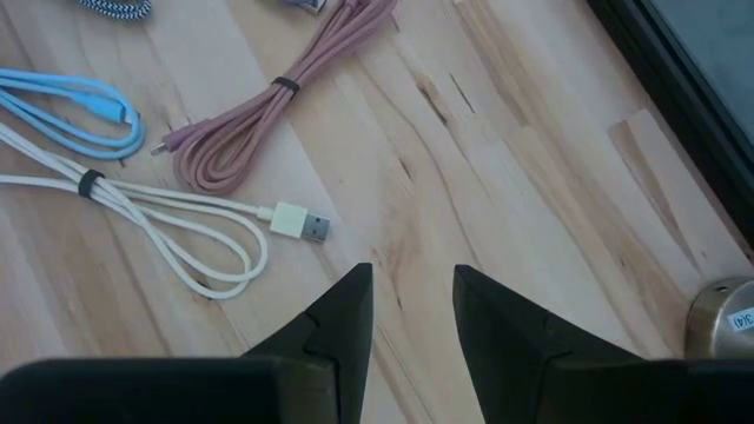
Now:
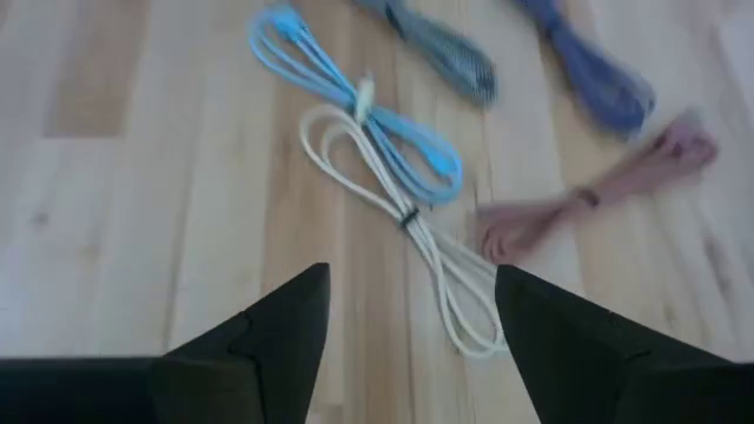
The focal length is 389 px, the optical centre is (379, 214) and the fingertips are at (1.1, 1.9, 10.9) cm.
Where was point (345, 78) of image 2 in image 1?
out of view
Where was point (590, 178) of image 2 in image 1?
[292, 63]
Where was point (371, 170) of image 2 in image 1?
[16, 147]
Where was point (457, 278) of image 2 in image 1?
[177, 225]
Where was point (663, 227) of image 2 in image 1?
[382, 89]
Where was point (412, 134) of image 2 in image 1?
[57, 86]
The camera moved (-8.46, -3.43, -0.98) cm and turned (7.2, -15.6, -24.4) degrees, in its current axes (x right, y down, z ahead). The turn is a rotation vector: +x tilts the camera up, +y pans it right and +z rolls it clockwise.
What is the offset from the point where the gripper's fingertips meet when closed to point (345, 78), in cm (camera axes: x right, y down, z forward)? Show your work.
In image 1: out of view, so can't triangulate
Estimated depth ≈ 24.0 cm
Right of the camera = (x - centre x) · depth / focal length = (345 - 379) · 24.0 / 389 = -2.1 cm
Down from the camera = (y - centre y) · depth / focal length = (78 - 214) · 24.0 / 389 = -8.4 cm
Offset = (right, down, depth) - fingertips = (-2.1, -8.4, 24.0) - (1.1, 1.9, 10.9) = (-3.2, -10.3, 13.1) cm
Between the fingers? no
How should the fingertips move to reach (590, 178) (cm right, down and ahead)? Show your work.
In image 1: (292, 63)
Lens distortion: small
With the camera's turn undone = (292, 63) rotated by (-7.2, 15.6, 24.4) degrees = (454, 117)
Shift in x = 454 - 590 = -136 px
Pixels from centre = 454 - 379 = 75 px
Depth = (focal length · move right - pixels from centre · move ahead) / shift = (389 · (-8.46) - 75 · (-0.98)) / (-136) = (-3290.94 - (-73.5)) / (-136) = -3217.44 / (-136) = 23.7 cm
Right of the camera = (x - centre x) · depth / focal length = (590 - 379) · 23.7 / 389 = 12.9 cm
Down from the camera = (y - centre y) · depth / focal length = (178 - 214) · 23.7 / 389 = -2.2 cm
Offset = (right, down, depth) - fingertips = (12.9, -2.2, 23.7) - (1.1, 1.9, 10.9) = (11.8, -4.1, 12.8) cm
Between the fingers? no
